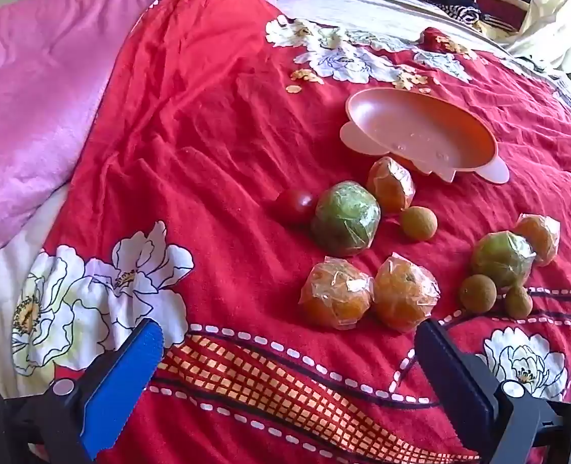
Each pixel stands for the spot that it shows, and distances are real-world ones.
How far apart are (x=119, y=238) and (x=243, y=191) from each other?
0.101 metres

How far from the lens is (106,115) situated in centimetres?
25.5

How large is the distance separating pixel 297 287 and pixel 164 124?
0.221m

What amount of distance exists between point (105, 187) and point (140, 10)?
0.822 ft

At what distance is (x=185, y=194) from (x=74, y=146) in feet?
0.460

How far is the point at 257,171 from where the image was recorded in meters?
0.245

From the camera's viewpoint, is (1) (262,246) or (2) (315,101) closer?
(1) (262,246)

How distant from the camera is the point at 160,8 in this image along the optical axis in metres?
0.296

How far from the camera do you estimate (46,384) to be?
0.132 m

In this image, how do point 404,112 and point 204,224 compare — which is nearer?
point 204,224

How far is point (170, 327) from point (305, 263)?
0.089 meters

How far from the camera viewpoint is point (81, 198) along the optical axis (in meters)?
0.233

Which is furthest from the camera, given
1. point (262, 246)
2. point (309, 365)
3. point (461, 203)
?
point (461, 203)

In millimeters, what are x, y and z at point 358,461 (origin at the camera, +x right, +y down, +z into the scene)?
(38, 117, 125)

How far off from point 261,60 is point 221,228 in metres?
0.302

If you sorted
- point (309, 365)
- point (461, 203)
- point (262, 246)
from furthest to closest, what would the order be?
point (461, 203)
point (262, 246)
point (309, 365)

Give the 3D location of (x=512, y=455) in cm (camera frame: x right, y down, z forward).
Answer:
(4.6, 4.5, 3.8)

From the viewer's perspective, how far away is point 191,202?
0.700 feet

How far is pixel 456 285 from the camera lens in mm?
190

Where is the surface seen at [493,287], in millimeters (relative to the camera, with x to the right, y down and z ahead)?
(138, 36, 171)

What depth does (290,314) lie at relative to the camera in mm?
168

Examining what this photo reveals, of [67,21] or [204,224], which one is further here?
[67,21]

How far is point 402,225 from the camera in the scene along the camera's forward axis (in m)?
0.212
